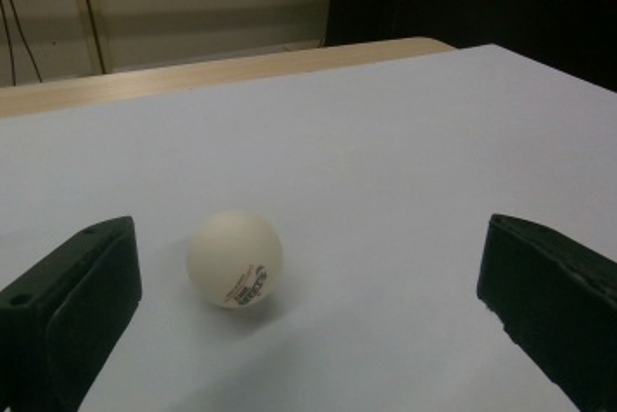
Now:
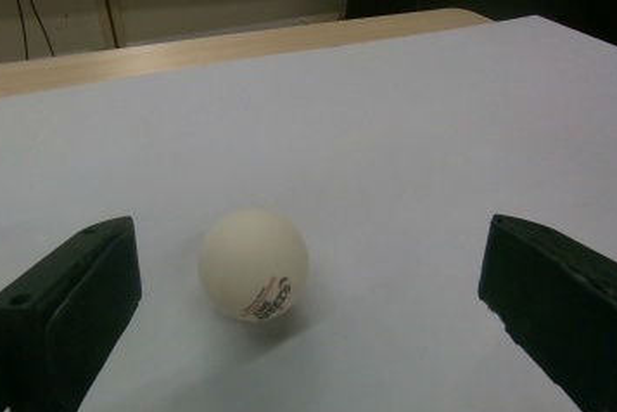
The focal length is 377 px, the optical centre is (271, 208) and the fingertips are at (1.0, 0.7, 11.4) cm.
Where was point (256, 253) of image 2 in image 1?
[237, 246]
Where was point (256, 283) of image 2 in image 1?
[237, 271]
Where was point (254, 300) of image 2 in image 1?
[235, 286]
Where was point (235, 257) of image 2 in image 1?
[219, 250]
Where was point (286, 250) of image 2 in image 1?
[265, 245]
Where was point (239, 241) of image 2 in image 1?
[222, 237]
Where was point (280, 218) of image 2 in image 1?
[262, 219]
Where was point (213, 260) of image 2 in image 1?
[199, 256]
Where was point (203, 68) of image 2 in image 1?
[189, 91]
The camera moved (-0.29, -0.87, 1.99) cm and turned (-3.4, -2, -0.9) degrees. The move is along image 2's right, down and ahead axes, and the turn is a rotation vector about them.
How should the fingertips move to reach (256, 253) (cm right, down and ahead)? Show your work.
Match in image 1: (237, 246)
Lens distortion: small
Corrected for the turn = (237, 246) rotated by (3.4, 2, 0.9) degrees = (250, 223)
Disparity in y = 223 - 253 = -30 px
Pixels from centre = 223 - 208 = 15 px
Depth = (focal length * move down - pixels from centre * move ahead) / disparity = (377 * (-0.87) - 15 * 1.99) / (-30) = (-327.99 - 29.85) / (-30) = -357.84 / (-30) = 11.9 cm
Right of the camera = (x - centre x) * depth / focal length = (256 - 271) * 11.9 / 377 = -0.5 cm
Down from the camera = (y - centre y) * depth / focal length = (253 - 208) * 11.9 / 377 = 1.4 cm
From the fingertips = (right, down, depth) - fingertips = (-0.5, 1.4, 11.9) - (1.0, 0.7, 11.4) = (-1.5, 0.7, 0.5) cm
Is that point where the fingertips would close? yes
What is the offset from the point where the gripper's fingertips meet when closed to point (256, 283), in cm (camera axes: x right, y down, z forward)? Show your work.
Match in image 1: (237, 271)
Lens distortion: small
Corrected for the turn = (237, 271) rotated by (3.4, 2, 0.9) degrees = (250, 248)
Disparity in y = 248 - 283 = -35 px
Pixels from centre = 248 - 208 = 40 px
Depth = (focal length * move down - pixels from centre * move ahead) / disparity = (377 * (-0.87) - 40 * 1.99) / (-35) = (-327.99 - 79.6) / (-35) = -407.59 / (-35) = 11.6 cm
Right of the camera = (x - centre x) * depth / focal length = (256 - 271) * 11.6 / 377 = -0.5 cm
Down from the camera = (y - centre y) * depth / focal length = (283 - 208) * 11.6 / 377 = 2.3 cm
From the fingertips = (right, down, depth) - fingertips = (-0.5, 2.3, 11.6) - (1.0, 0.7, 11.4) = (-1.5, 1.6, 0.2) cm
Is that point where the fingertips would close? maybe
